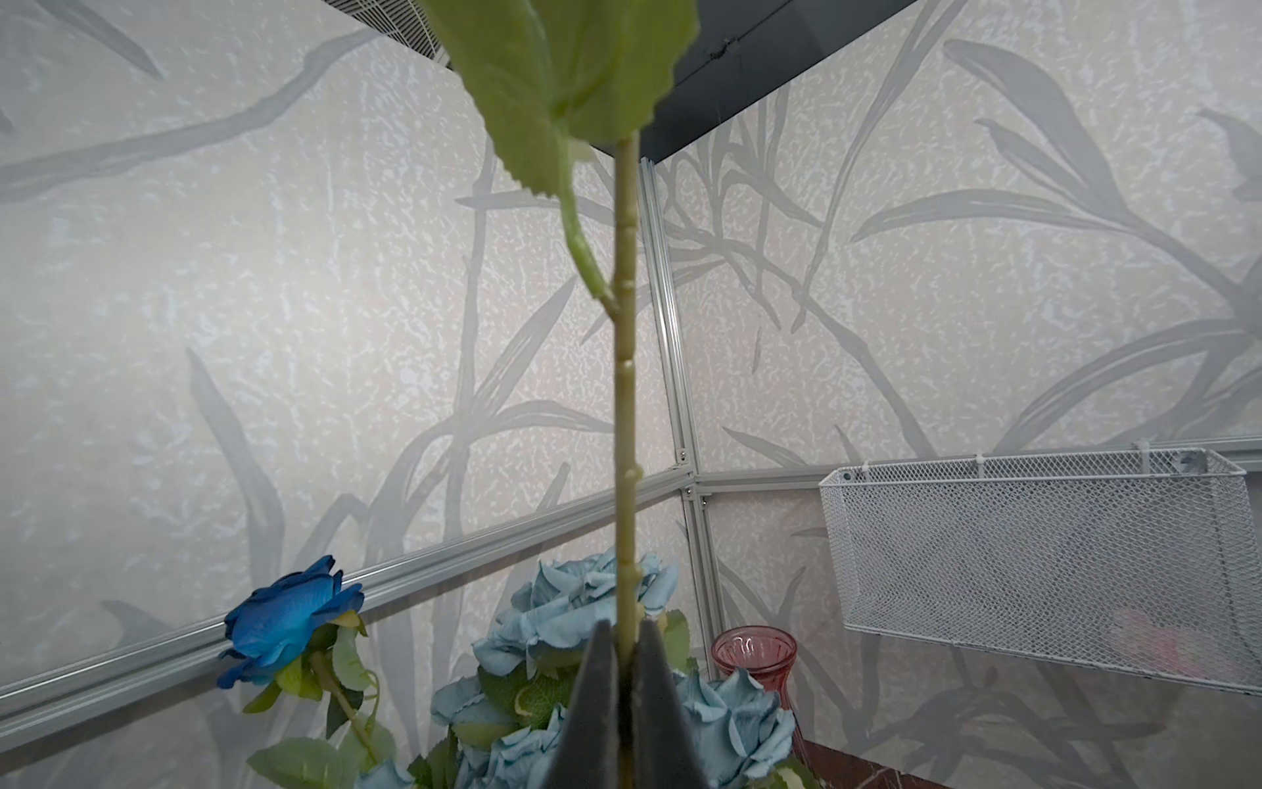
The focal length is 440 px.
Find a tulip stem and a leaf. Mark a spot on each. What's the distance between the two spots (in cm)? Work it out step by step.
Tulip stem: at (321, 669), depth ≈ 25.0 cm
Leaf: at (300, 763), depth ≈ 22.8 cm
Gap across the image ≈ 3.2 cm
Depth gap = 25.0 - 22.8 = 2.2 cm
Total distance = √(gap across the image² + depth gap²) = √(3.2² + 2.2²) = 3.9 cm
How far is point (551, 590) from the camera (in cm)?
22.3
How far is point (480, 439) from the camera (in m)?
0.54
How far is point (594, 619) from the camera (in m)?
0.19
